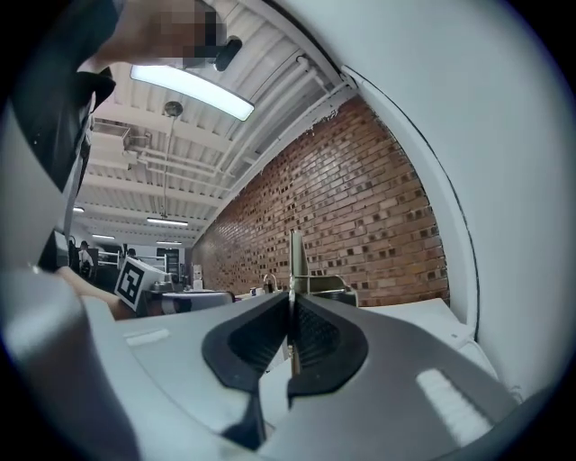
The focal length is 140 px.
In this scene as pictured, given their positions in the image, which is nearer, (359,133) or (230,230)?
(359,133)

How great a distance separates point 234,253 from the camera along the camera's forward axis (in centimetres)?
217.5

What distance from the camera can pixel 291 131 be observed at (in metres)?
1.32

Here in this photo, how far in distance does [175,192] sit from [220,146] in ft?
6.29

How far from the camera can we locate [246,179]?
2.09 metres

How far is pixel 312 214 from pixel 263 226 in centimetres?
72.8

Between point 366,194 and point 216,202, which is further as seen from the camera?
point 216,202

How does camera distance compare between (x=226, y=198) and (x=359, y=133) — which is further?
(x=226, y=198)

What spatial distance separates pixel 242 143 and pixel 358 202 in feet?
5.89

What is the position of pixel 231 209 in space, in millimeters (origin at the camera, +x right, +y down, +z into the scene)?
(-1145, -326, 2451)

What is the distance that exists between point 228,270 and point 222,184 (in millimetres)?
1699

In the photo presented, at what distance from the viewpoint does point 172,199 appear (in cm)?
268.5

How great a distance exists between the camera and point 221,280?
2531mm

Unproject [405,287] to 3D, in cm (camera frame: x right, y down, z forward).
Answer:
(65.3, 35.4, 61.9)

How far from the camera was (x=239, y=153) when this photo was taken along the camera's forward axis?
1627 mm

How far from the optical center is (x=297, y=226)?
125.7 cm

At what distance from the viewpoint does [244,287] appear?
1846mm

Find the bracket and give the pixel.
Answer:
[294, 262]
